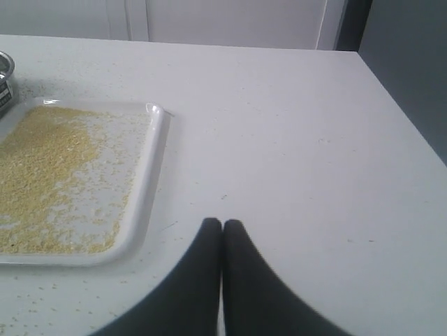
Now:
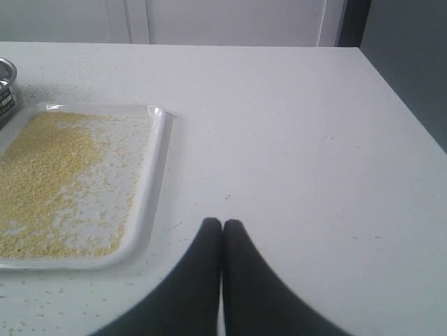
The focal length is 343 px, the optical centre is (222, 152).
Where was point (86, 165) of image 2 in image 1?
[82, 161]
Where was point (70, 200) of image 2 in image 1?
[65, 196]
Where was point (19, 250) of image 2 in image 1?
[12, 245]
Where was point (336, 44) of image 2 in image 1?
[334, 48]
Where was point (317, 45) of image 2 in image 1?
[315, 48]
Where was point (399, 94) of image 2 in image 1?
[396, 99]
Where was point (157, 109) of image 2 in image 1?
[155, 107]
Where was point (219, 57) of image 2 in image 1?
[218, 56]
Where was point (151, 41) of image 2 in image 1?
[150, 39]
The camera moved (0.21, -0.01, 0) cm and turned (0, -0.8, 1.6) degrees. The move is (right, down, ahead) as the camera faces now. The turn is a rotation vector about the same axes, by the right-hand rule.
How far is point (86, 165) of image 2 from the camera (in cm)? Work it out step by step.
Same point in image 1: (82, 161)
Lens distortion: small
With the camera's turn undone = (82, 161) rotated by (0, 0.8, -1.6) degrees = (88, 165)
Parallax in x = 88 - 86 = 2 px, too small to triangulate
Depth by eye: about 39.3 cm
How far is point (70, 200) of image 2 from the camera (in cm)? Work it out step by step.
Same point in image 1: (65, 196)
Lens distortion: small
With the camera's turn undone = (65, 196) rotated by (0, 0.8, -1.6) degrees = (72, 200)
Parallax in x = 72 - 70 = 2 px, too small to triangulate
Depth by eye: about 34.8 cm
